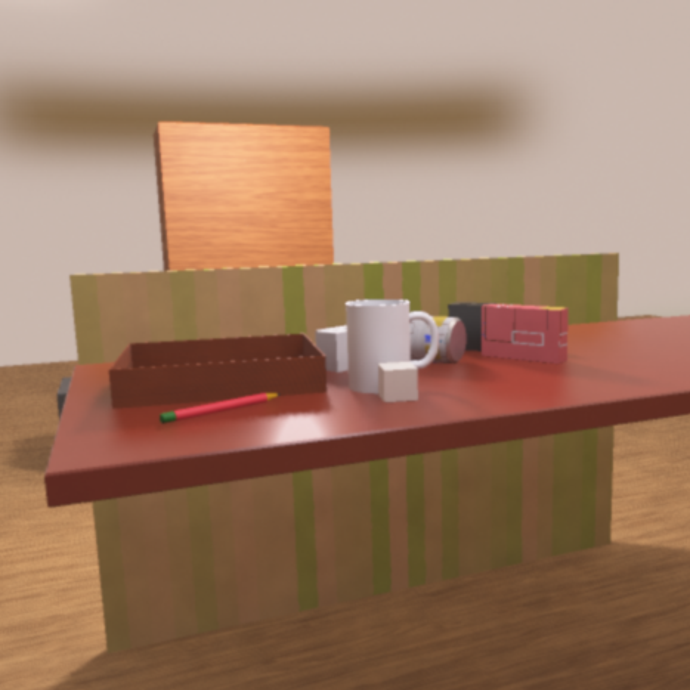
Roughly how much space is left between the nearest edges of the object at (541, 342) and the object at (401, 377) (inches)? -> 10 inches
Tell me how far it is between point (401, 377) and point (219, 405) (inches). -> 8 inches
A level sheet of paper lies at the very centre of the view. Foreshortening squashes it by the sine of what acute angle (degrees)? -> 9°
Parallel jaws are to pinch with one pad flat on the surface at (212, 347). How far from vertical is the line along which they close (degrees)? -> 90°
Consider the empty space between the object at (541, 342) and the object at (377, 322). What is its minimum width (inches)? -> 8 inches
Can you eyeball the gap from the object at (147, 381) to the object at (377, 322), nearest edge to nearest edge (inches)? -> 1 inch
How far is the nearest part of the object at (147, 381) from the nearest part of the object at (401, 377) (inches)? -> 3 inches
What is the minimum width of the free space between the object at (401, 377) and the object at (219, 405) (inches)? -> 4 inches
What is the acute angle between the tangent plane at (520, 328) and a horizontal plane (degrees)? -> 90°
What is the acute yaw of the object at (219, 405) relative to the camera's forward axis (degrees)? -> 51°
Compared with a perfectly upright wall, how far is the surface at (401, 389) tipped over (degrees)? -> 0°
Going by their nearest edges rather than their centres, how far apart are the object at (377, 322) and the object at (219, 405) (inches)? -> 3 inches
